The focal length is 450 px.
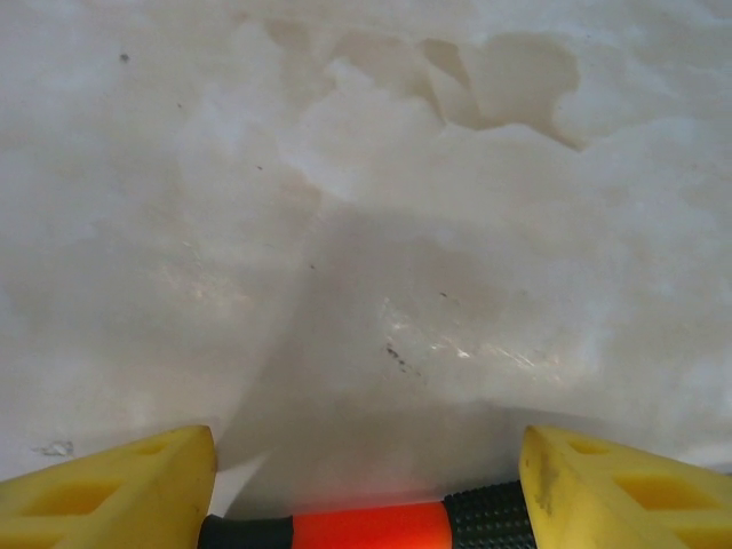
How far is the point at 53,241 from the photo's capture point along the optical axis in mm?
93

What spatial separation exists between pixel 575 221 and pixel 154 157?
0.319ft

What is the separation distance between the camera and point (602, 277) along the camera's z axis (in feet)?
0.352

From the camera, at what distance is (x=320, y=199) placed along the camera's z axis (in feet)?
0.329

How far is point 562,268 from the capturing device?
106 mm

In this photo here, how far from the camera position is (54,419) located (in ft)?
0.297

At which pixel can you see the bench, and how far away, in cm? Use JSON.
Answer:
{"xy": [366, 172], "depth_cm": 10.2}

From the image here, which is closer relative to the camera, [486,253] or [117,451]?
[117,451]

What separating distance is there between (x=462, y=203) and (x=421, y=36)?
0.134 ft

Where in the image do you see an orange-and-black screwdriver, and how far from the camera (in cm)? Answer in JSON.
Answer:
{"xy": [366, 527], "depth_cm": 8.9}

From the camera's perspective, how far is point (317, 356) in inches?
3.86

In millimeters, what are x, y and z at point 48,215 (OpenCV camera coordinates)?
(-66, -13, 93)

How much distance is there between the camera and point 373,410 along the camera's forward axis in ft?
0.324

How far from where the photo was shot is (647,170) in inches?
4.36

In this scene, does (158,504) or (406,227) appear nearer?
(158,504)

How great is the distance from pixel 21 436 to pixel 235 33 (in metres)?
0.096

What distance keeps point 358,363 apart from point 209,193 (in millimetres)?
49

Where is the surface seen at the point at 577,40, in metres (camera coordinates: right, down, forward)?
(0.052, -0.059, 0.111)
